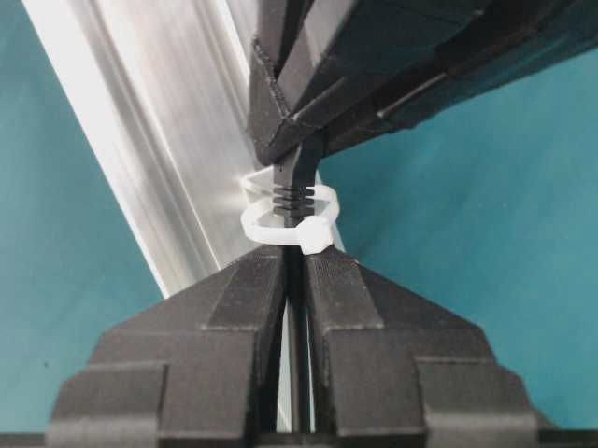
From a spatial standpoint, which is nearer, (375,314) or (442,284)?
(375,314)

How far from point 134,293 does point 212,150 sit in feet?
0.208

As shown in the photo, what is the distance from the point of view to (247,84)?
175 mm

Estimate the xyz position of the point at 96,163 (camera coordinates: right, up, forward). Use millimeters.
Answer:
(-64, 22, 194)

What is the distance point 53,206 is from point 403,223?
0.126 meters

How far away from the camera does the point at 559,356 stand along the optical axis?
277 millimetres

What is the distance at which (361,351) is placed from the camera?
0.282 ft

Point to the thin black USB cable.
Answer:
(296, 336)

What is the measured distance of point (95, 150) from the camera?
171mm

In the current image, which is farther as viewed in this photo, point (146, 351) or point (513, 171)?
point (513, 171)

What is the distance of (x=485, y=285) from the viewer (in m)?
0.255

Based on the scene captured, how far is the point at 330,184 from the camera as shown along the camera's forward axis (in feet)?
0.731

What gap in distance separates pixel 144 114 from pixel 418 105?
0.087 m

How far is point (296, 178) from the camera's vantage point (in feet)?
0.445

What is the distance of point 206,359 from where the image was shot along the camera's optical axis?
0.276 ft

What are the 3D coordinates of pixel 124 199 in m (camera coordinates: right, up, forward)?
(-0.049, 0.010, 0.175)

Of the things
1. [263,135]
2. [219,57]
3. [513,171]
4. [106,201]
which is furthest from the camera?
[513,171]

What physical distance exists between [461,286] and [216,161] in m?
0.124
